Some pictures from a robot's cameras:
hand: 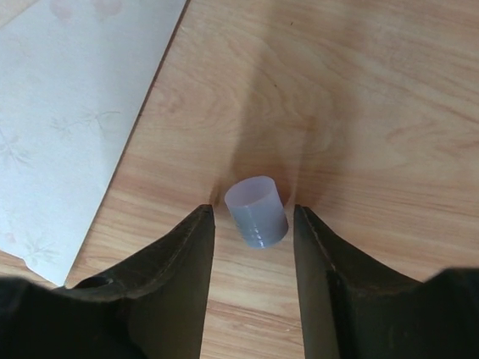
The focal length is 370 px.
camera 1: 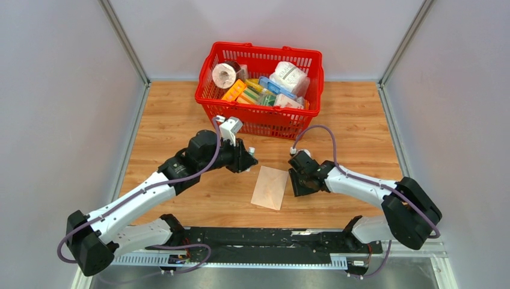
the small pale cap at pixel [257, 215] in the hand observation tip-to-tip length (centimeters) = 2.8
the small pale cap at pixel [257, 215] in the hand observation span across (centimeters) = 1.9
